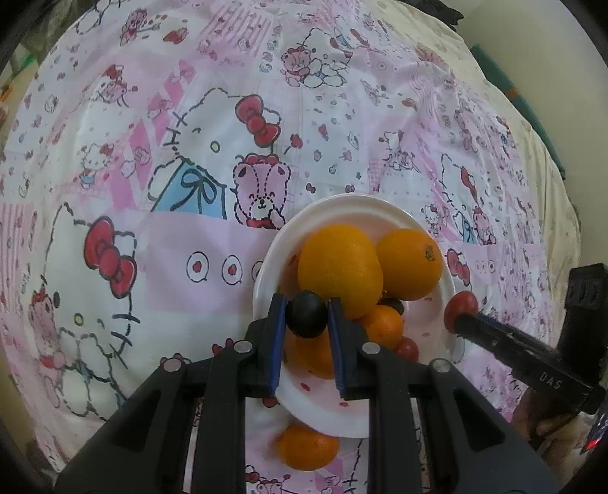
line length the point at (x=462, y=153) to the point at (x=246, y=197) (centimetres) = 36
farther object (the point at (x=245, y=99) | the point at (x=328, y=83)) = point at (x=328, y=83)
measured depth of the point at (x=246, y=197) (centimetres) = 16
the point at (x=332, y=45) range from camera (centimetres) = 24
